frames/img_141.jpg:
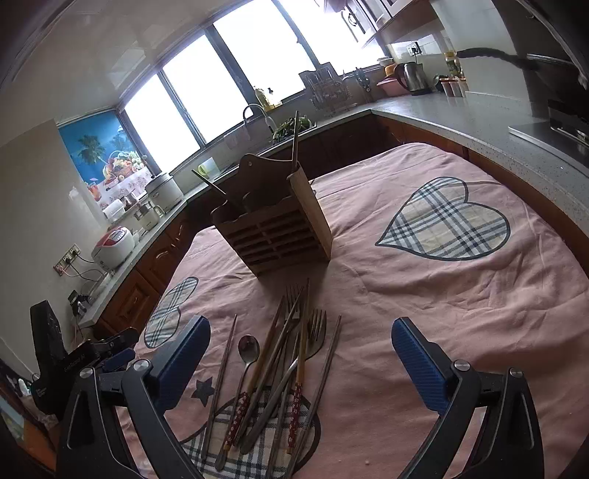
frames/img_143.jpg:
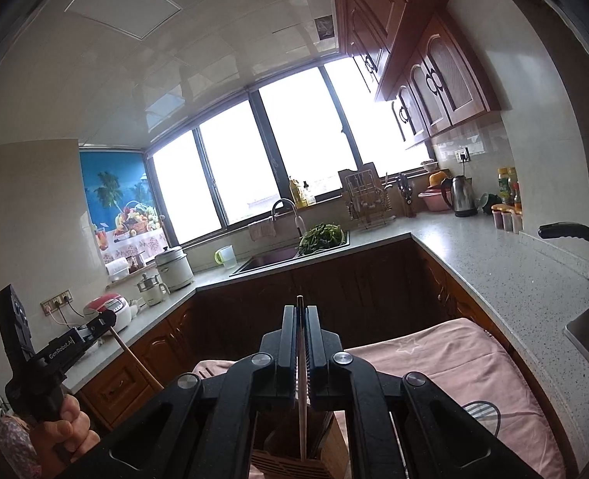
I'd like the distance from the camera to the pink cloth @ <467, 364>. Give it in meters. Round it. 0.32
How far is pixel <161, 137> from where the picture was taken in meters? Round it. 2.10
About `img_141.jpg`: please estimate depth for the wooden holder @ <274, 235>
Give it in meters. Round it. 0.33
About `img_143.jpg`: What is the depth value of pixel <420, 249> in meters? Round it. 1.04
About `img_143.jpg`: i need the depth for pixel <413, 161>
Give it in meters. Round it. 1.71
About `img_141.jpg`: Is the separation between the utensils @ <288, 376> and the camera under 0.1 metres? No
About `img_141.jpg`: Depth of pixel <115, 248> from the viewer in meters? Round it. 1.02
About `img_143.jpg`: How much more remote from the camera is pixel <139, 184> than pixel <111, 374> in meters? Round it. 1.30
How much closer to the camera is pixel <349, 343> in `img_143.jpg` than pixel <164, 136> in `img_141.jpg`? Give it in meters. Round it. 0.48
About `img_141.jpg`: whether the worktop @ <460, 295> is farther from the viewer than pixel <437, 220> No
